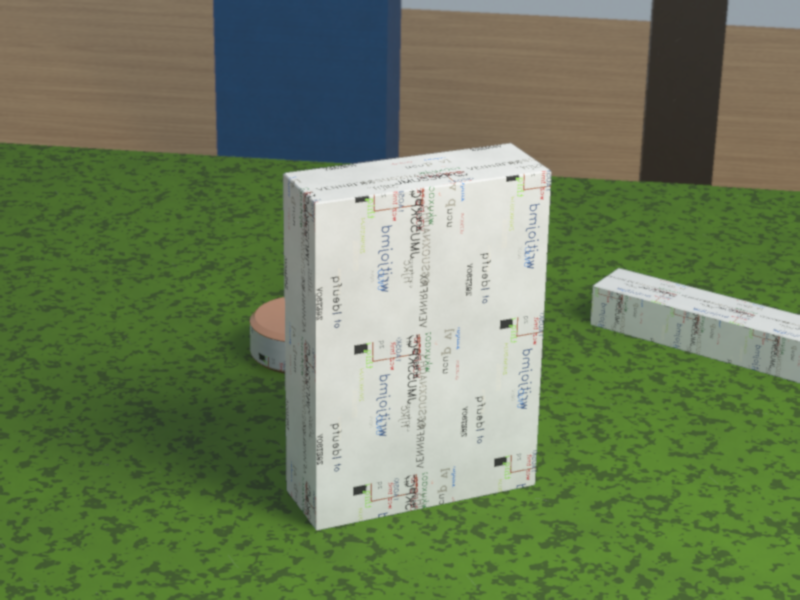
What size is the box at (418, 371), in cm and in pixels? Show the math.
Real size ≈ 24.4 cm
Opposite edges: (416, 156), (420, 508)
Size in pixels = √((420 - 416)² + (508 - 156)²) = 352 px
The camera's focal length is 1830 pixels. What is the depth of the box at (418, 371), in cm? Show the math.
Depth = focal length × real size / size in pixels = 1830 × 24.4 / 352 = 126.9 cm
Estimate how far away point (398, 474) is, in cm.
124.7
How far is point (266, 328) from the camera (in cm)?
144.9
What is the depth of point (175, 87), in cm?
518.9
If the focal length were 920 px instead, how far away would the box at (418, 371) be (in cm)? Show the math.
Depth = focal length × real size / size in pixels = 920 × 24.4 / 352 = 63.8 cm
